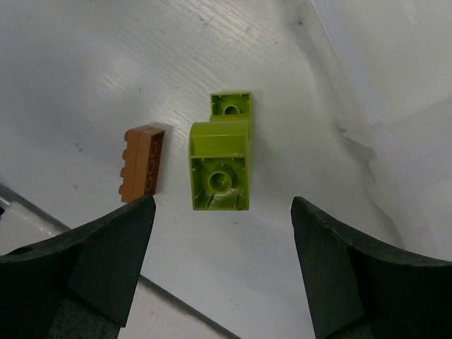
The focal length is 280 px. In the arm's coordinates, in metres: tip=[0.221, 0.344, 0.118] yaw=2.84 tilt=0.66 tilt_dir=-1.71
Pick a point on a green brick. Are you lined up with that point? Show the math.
Green brick: at (221, 166)
Where the gripper would land, going straight down: (224, 197)
Gap right in the picture ≈ -0.002 m
Gap up in the picture ≈ 0.017 m
Picture right, in the arm's axes = (cos(yaw), sin(yaw)) = (cos(2.84), sin(2.84)) = (-0.955, 0.297)
Picture up, in the arm's axes = (-sin(yaw), cos(yaw)) = (-0.297, -0.955)
Move = gap right × picture right + gap up × picture up = -0.002 × (-0.955, 0.297) + 0.017 × (-0.297, -0.955) = (-0.003, -0.017) m
Goal = tip + move = (0.221, 0.344) + (-0.003, -0.017) = (0.218, 0.327) m
Length of the move = √((-0.003)² + (-0.017)²) = 0.017 m
Lined up (within 0.02 m)? 0.017 < 0.02, so yes
